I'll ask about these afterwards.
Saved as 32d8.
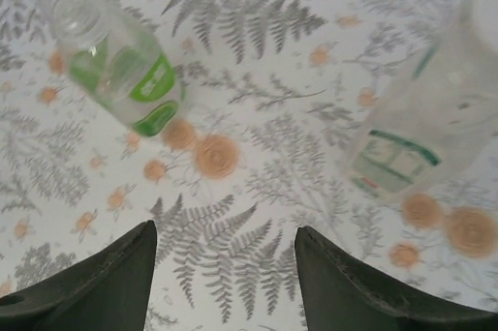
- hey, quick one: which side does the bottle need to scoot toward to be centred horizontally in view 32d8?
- right
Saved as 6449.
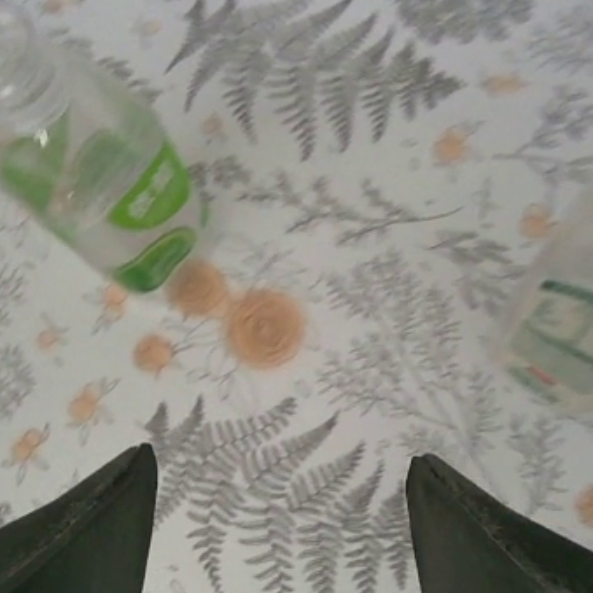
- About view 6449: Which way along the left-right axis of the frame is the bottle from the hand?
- left
